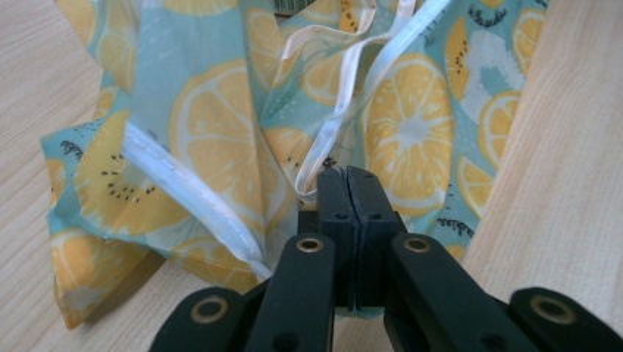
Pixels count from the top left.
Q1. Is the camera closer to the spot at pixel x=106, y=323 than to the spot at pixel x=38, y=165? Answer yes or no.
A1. yes

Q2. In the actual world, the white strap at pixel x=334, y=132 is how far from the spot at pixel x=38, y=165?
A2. 0.148 meters

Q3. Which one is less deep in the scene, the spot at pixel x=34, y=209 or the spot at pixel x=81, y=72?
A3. the spot at pixel x=34, y=209

